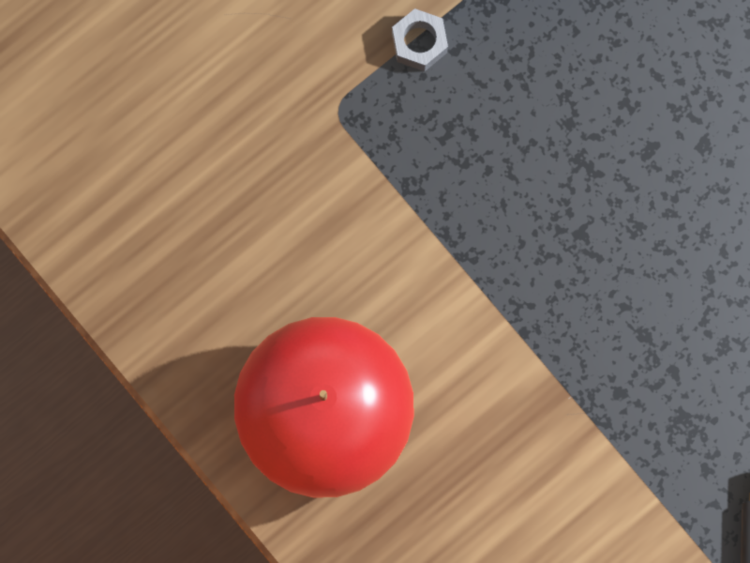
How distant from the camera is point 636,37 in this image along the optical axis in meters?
1.00

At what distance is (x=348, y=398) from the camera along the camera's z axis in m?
0.92

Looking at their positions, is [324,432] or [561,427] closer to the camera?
[324,432]

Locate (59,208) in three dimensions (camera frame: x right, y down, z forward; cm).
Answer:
(-11.8, -2.7, 98.7)

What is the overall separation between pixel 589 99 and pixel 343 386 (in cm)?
16.0

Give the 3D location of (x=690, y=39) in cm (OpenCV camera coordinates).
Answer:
(12.0, -9.2, 100.1)

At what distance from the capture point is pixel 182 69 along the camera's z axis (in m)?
1.00

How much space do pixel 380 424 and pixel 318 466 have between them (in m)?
0.03

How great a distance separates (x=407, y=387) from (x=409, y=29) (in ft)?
0.48

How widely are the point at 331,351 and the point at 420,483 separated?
7.7 cm

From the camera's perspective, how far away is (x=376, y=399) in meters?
0.92

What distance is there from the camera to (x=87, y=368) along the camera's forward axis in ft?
5.36

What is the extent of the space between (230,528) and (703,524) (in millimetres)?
684

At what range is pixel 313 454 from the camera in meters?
0.92

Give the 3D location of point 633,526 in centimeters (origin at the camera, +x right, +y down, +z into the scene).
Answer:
(9.5, 9.1, 97.0)

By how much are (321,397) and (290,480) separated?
3.8 centimetres

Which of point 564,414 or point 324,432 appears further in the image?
point 564,414

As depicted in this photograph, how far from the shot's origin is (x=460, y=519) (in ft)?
3.18

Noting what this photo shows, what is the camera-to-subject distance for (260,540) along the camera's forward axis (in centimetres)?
96.8

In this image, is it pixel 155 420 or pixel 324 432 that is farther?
pixel 155 420

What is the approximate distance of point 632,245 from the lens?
98.7 centimetres
